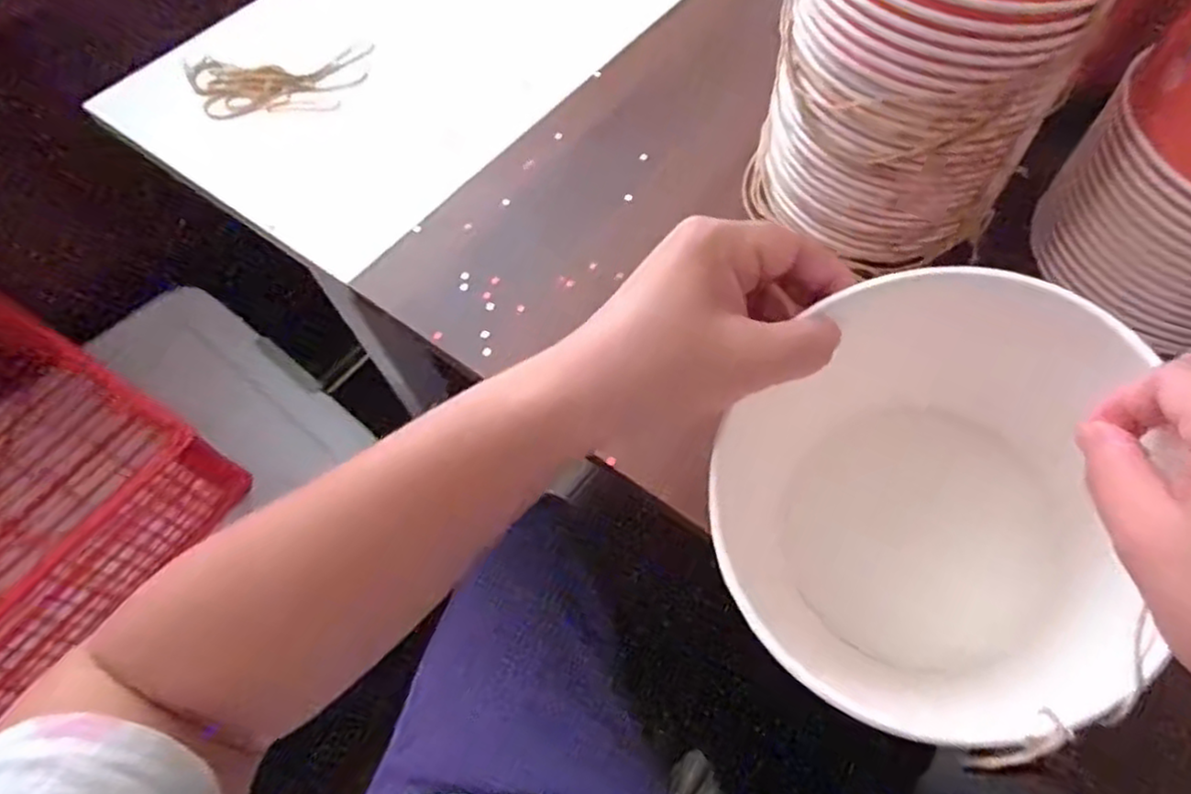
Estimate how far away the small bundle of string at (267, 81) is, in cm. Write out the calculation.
Endpoints: (191, 89), (367, 74)
Actual size ≈ 13.7 cm
Apparent size = √((367 - 191)² + (89 - 74)²) = 177 px
Focal length ≈ 710 px
Depth = focal length × actual size / apparent size = 710 × 13.7 / 177 = 55.0 cm
